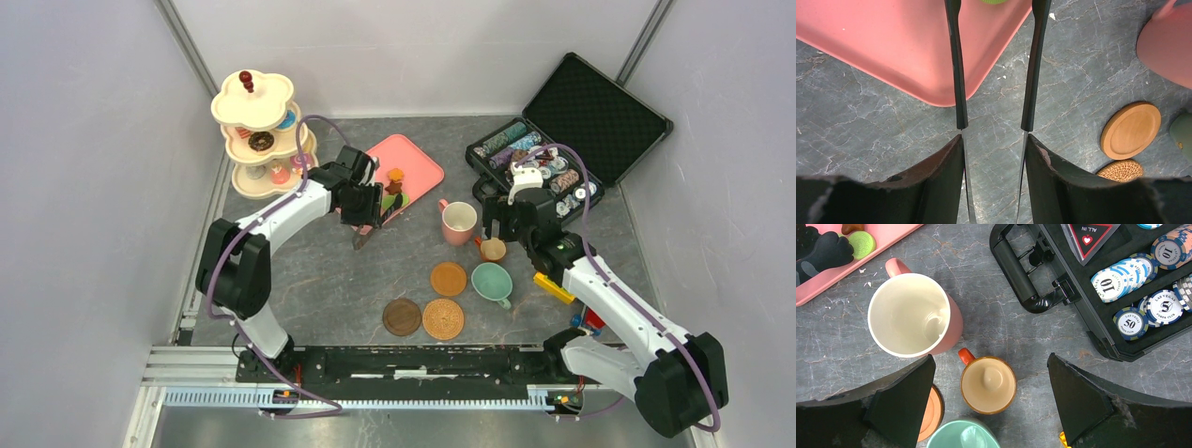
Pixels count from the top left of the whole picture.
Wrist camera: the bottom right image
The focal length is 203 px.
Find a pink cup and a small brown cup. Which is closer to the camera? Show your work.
Pink cup: pixel (910, 315), depth: about 24.8 cm
Small brown cup: pixel (988, 384), depth: about 27.7 cm
Compare the depths: 24.8 < 27.7
Closer: pink cup
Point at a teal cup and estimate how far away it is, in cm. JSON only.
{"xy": [961, 436], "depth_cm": 27.5}
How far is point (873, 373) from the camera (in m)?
0.295
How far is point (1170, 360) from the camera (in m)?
0.268
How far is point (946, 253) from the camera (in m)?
0.302
